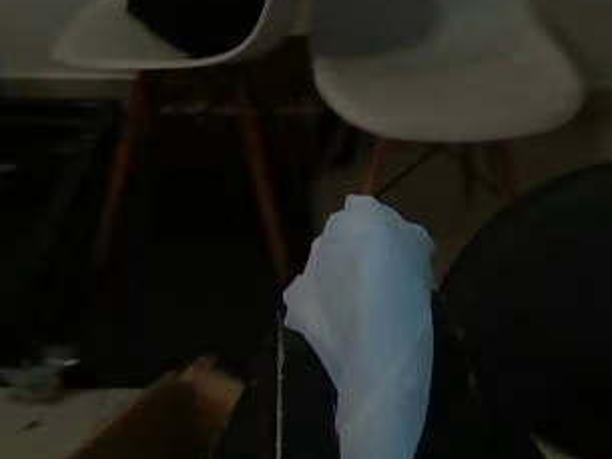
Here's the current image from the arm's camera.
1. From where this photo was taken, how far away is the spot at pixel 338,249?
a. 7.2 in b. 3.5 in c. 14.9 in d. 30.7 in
b
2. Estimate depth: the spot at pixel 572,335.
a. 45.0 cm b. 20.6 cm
a
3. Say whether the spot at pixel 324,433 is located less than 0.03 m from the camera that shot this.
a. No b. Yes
a
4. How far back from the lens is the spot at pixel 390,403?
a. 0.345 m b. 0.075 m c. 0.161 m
b
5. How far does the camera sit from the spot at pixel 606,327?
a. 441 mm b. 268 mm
a
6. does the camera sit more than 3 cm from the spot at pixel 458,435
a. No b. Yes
b
